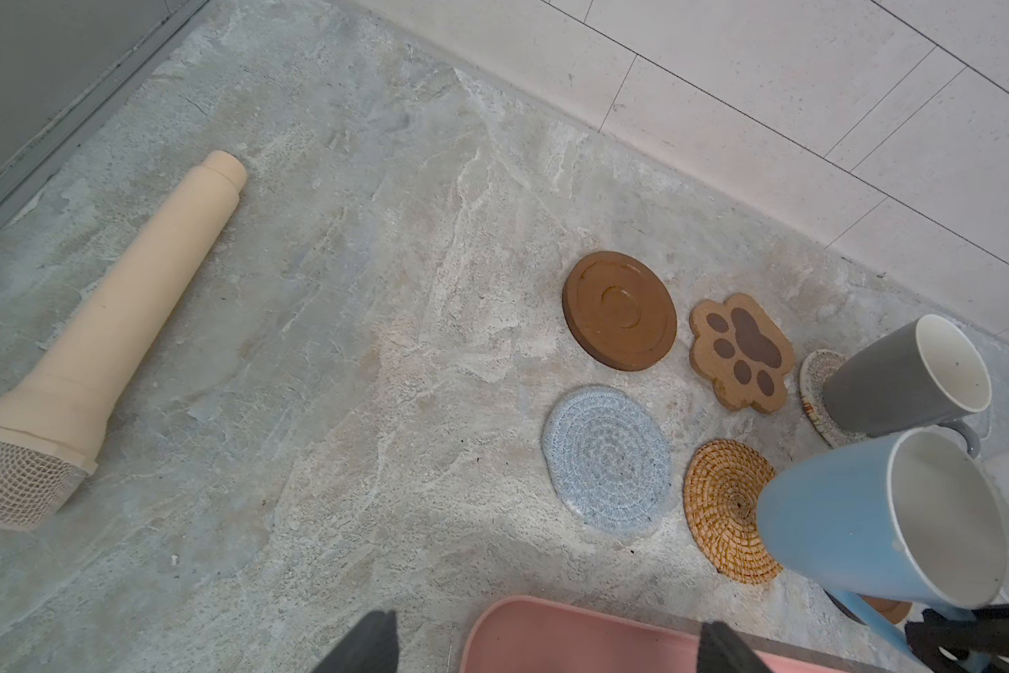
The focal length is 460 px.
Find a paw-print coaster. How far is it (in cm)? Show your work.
Location: (743, 354)
Endpoints: (700, 303), (781, 405)
Apparent size = √((781 - 700)² + (405 - 303)²) = 130 px
Actual size ≈ 11.9 cm
Depth = focal length × actual size / apparent size = 460 × 11.9 / 130 = 42.1 cm
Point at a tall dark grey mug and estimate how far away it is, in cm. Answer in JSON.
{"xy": [918, 380], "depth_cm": 37.1}
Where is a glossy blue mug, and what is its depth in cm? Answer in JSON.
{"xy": [881, 519], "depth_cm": 23.0}
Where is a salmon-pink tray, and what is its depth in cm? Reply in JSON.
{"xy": [622, 662], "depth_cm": 30.7}
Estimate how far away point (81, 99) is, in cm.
37.9
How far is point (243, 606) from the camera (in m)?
0.253
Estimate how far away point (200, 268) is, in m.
0.313
